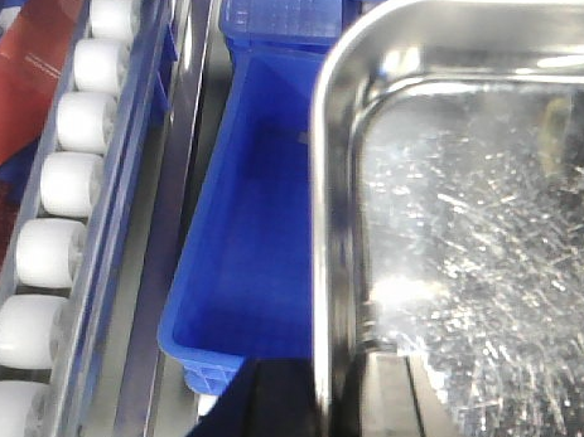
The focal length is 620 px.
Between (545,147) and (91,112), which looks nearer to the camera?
(545,147)

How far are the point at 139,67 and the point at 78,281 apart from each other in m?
0.120

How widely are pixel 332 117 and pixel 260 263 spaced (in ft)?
2.212

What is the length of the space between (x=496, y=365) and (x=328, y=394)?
0.066m

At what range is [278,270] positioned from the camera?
2.630 feet

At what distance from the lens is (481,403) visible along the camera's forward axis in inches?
5.95

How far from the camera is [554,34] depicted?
152 millimetres

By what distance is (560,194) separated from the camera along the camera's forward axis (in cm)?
16.3

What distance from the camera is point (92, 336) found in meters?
0.264

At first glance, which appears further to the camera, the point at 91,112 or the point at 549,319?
the point at 91,112

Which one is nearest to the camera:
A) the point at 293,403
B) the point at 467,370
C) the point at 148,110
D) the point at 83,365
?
the point at 293,403

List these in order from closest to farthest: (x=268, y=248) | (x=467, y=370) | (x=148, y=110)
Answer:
(x=467, y=370)
(x=148, y=110)
(x=268, y=248)

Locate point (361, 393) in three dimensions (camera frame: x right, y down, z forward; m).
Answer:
(0.011, 0.028, 0.100)

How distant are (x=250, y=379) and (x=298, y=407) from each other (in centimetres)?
1.1

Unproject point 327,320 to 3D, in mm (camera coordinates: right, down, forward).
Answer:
(7, 19, 116)

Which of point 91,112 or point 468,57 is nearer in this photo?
point 468,57

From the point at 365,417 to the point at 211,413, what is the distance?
0.024 m

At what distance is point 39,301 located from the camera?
25.0 cm

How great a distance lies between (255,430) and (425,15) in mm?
102

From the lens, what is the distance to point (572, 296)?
160mm

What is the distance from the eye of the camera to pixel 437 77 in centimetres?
16.4

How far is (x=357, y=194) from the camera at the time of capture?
0.533ft

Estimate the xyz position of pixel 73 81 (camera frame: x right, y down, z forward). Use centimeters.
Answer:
(-10.6, -6.7, 31.0)
